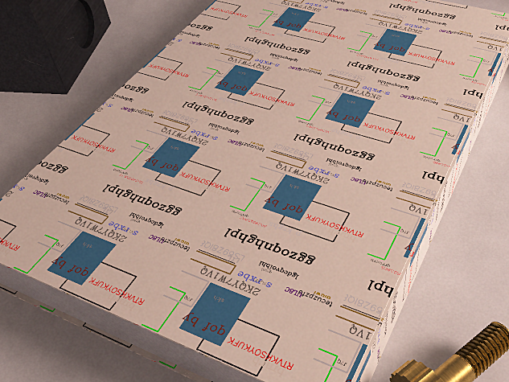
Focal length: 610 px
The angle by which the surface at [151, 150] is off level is 0 degrees.
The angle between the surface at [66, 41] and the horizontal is 90 degrees.
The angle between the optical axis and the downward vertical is 44 degrees.
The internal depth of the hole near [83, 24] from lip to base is 0.3 centimeters.
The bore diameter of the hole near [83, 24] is 2.5 centimeters.
